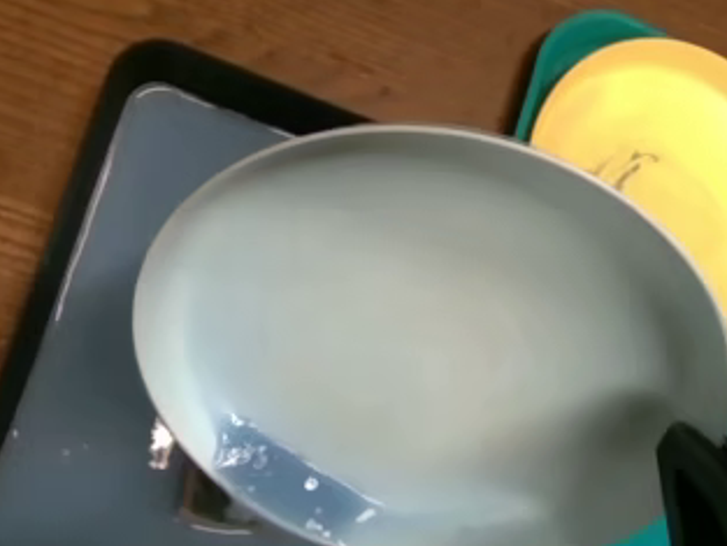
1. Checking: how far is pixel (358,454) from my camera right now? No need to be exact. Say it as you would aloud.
Twenty-seven centimetres
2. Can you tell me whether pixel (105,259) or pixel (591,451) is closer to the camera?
Pixel (591,451)
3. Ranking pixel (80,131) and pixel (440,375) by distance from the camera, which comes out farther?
Pixel (80,131)
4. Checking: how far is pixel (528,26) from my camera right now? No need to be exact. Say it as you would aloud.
Forty-six centimetres
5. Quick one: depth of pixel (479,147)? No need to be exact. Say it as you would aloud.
Nineteen centimetres
